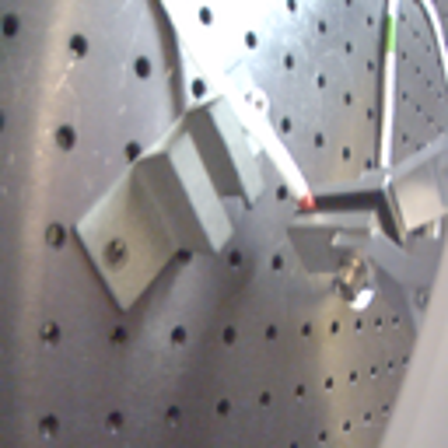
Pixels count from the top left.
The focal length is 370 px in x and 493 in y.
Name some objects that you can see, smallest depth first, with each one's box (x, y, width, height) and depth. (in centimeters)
grey metal bracket: [77, 98, 185, 214], 11.8 cm
silver screw: [105, 238, 21, 28], 13.0 cm
white cable: [378, 0, 21, 168], 22.0 cm

